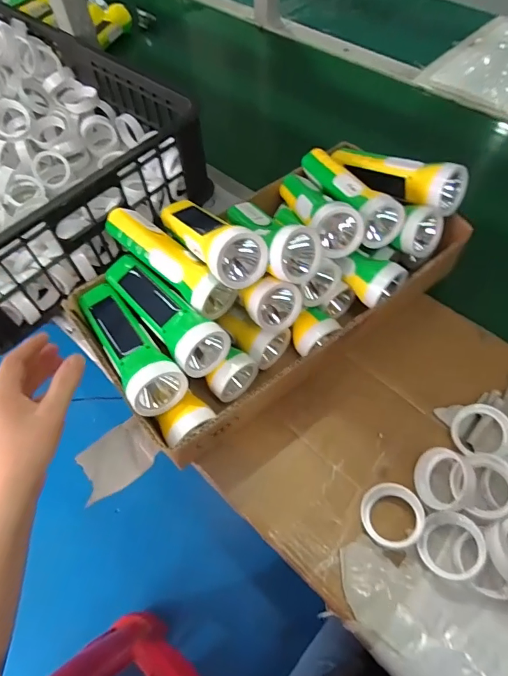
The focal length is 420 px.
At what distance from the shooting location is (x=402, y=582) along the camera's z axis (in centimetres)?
36.4

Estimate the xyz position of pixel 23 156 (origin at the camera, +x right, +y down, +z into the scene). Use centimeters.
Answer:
(-34.4, -27.1, 62.8)

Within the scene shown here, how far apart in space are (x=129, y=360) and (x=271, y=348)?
0.521 ft

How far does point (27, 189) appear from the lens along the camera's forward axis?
2.130 ft

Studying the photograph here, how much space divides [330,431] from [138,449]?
8.04 inches

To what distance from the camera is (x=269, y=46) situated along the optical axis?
928 millimetres

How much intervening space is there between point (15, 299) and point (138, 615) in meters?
0.836

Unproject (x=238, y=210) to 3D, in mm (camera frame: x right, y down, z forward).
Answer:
(-19, -155, 511)

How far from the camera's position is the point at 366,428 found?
1.453 feet

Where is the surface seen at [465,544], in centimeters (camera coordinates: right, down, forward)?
(18.4, 18.0, 36.7)

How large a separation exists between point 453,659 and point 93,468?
36.2 cm

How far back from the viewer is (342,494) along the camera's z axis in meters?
0.408

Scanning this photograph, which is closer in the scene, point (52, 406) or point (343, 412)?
point (52, 406)

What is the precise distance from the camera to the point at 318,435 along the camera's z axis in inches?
17.45

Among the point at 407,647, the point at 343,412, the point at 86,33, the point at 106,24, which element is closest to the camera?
the point at 407,647

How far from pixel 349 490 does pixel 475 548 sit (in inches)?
4.47

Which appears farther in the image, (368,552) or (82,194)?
(82,194)

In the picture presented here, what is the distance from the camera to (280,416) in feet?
1.465

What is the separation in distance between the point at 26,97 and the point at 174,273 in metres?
0.489

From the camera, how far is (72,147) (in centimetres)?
65.7

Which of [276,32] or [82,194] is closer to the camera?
[82,194]

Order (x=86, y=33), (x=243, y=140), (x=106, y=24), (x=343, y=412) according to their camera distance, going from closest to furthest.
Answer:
(x=343, y=412), (x=86, y=33), (x=106, y=24), (x=243, y=140)

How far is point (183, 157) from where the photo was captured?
0.561 m
